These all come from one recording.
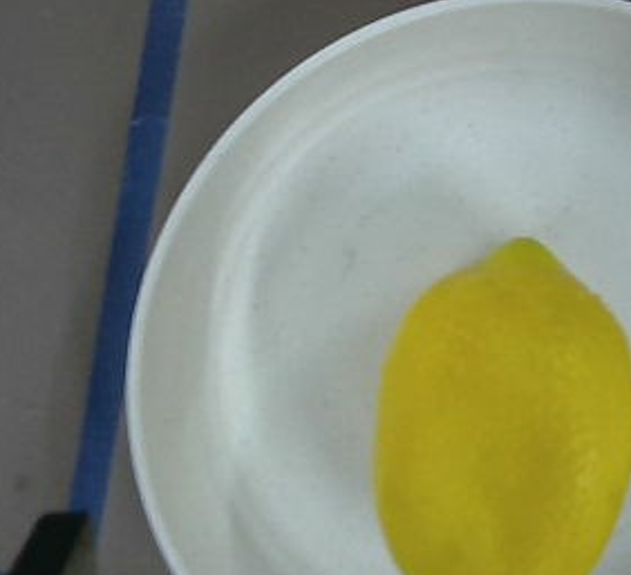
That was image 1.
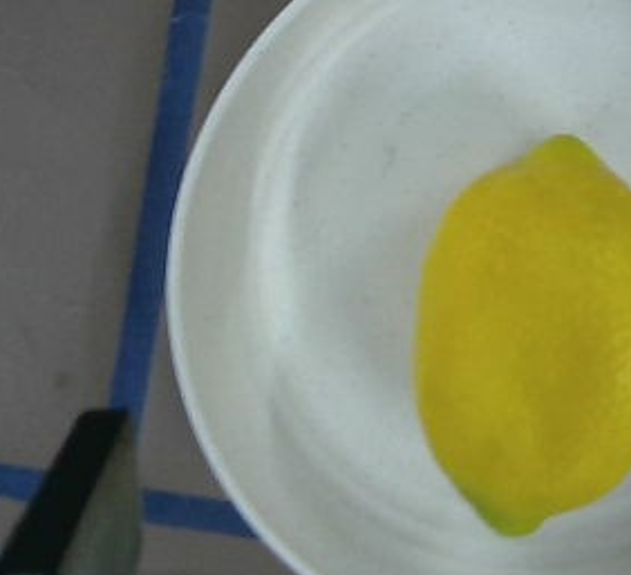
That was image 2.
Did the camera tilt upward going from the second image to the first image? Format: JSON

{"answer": "yes"}

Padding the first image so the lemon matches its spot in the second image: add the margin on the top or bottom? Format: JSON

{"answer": "bottom"}

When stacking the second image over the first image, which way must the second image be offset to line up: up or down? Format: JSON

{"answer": "down"}

